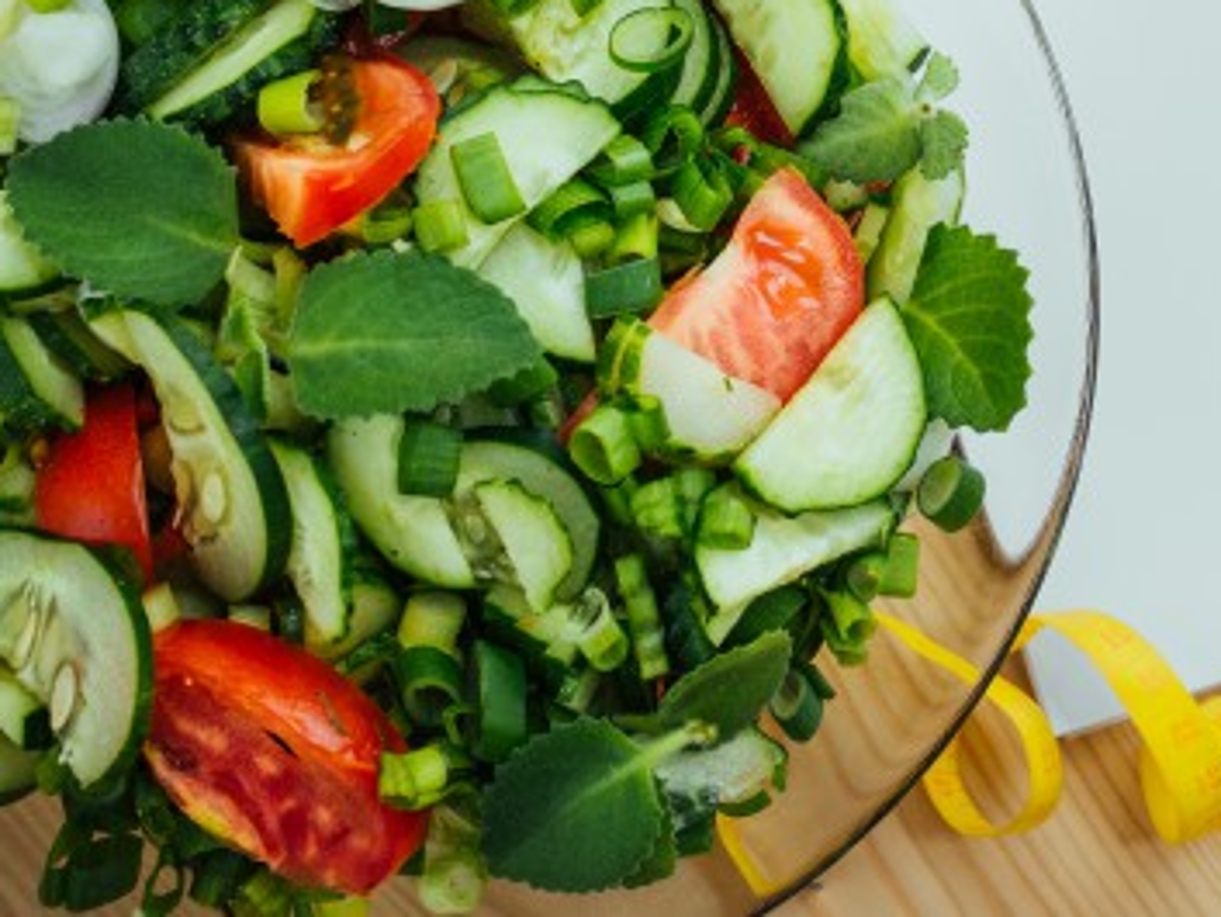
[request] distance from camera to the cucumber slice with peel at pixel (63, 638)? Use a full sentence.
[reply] The cucumber slice with peel at pixel (63, 638) appears at a camera distance of 44.1 cm.
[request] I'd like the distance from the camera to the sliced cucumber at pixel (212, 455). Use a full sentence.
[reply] Seen from the camera, the sliced cucumber at pixel (212, 455) lies at a depth of 44.5 cm.
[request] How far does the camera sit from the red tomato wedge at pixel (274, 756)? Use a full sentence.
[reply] The red tomato wedge at pixel (274, 756) appears at a camera distance of 44.6 cm.
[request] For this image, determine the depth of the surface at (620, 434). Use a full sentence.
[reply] The depth of the surface at (620, 434) is 45.7 cm.
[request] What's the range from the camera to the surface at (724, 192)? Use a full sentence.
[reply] The distance from the camera to the surface at (724, 192) is 47.4 cm.
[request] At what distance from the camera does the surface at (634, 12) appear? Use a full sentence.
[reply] The distance from the camera to the surface at (634, 12) is 47.3 cm.
